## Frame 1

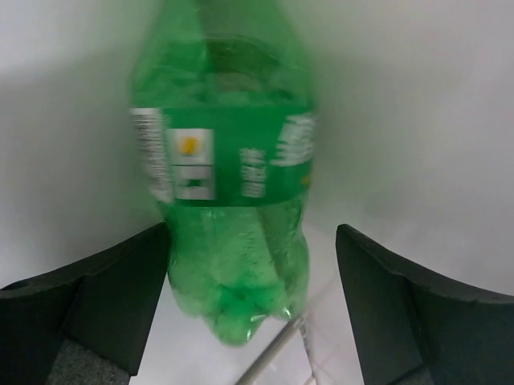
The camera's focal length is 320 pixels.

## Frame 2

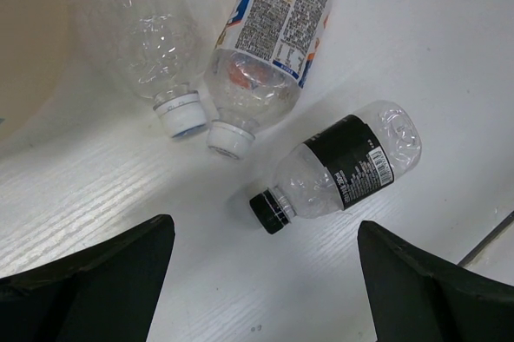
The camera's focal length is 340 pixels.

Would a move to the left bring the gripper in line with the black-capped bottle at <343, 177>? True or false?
False.
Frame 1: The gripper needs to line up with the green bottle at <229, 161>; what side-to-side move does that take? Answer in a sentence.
The TCP must translate sideways to align with the green bottle at <229, 161>, by 0.6 cm to the left.
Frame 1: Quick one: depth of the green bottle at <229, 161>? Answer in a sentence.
Measured from the camera, the green bottle at <229, 161> is 10.4 cm away.
